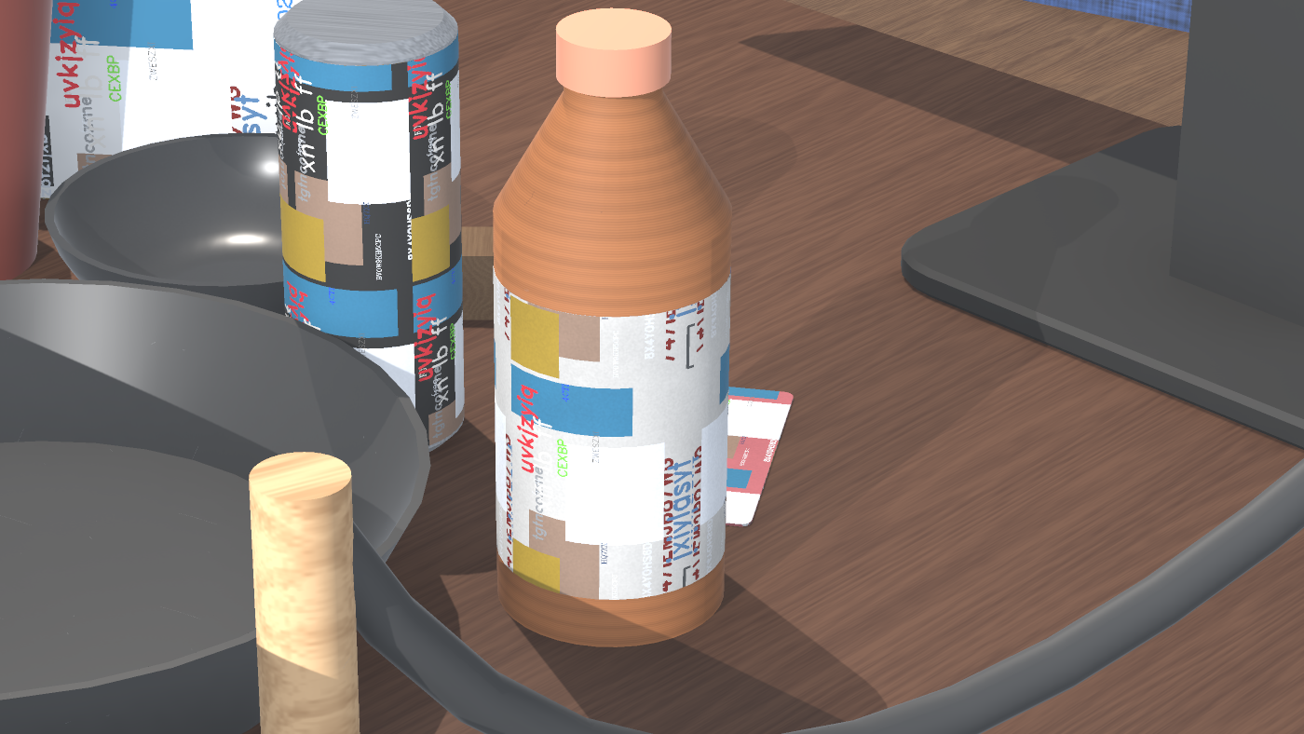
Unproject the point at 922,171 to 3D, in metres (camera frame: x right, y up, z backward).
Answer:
(0.096, 0.069, -1.255)

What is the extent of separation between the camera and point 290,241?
1033 millimetres

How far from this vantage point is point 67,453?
3.449ft

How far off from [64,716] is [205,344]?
20.7 centimetres

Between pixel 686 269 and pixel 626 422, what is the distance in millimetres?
45

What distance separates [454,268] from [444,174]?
0.106ft

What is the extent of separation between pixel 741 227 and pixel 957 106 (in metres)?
0.138

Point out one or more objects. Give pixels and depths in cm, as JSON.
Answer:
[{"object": "can", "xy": [375, 189], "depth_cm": 101.2}]

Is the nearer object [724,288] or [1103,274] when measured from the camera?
[724,288]

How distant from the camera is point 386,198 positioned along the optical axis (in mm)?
1014

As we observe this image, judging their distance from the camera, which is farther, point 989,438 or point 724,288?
point 989,438

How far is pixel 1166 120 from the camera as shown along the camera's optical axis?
10.615ft

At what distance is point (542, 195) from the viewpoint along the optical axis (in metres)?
0.918

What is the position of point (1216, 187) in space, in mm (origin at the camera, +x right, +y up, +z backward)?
(181, 57, -1130)

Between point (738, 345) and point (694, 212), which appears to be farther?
point (738, 345)

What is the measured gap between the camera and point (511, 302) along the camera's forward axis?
36.66 inches

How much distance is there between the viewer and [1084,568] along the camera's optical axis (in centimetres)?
100.4

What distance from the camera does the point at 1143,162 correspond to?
1239 mm
